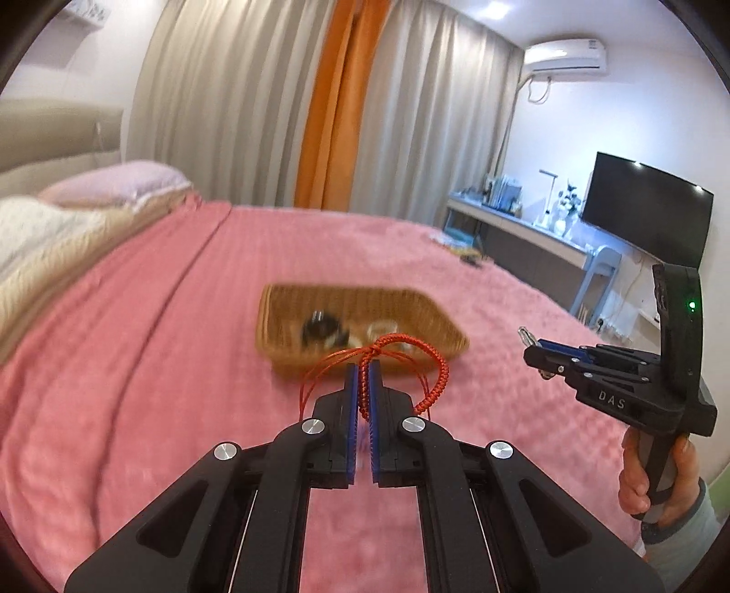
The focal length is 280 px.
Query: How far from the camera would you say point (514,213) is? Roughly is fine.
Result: In this image, the depth of point (514,213) is roughly 80 inches.
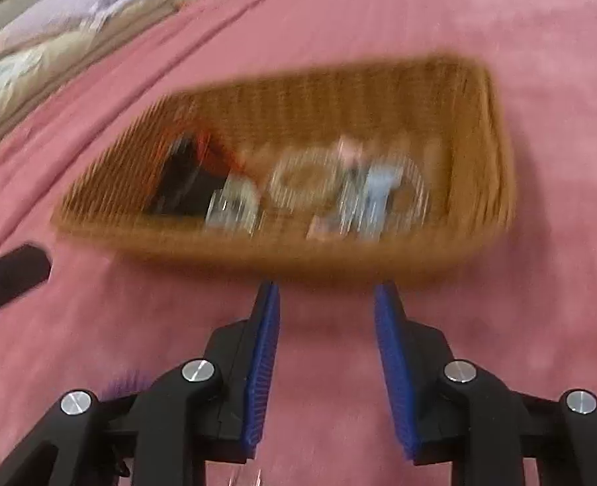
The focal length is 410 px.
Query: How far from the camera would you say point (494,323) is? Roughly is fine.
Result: In this image, the depth of point (494,323) is roughly 7 inches.
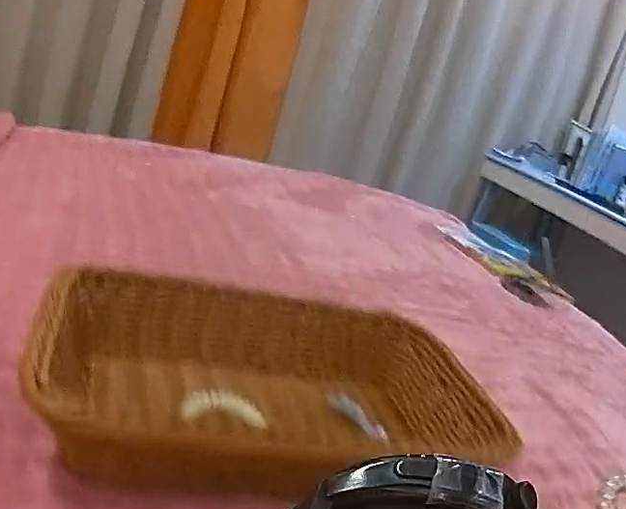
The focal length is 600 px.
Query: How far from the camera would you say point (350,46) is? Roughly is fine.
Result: In this image, the depth of point (350,46) is roughly 80 inches.
